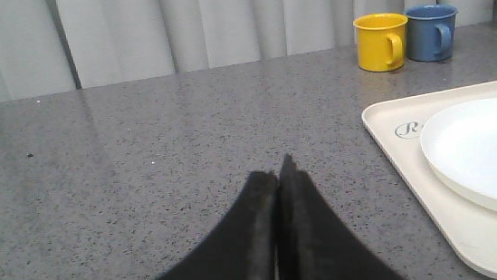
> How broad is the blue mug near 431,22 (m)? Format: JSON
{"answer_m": 0.063}
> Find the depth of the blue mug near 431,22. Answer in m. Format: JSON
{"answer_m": 0.626}
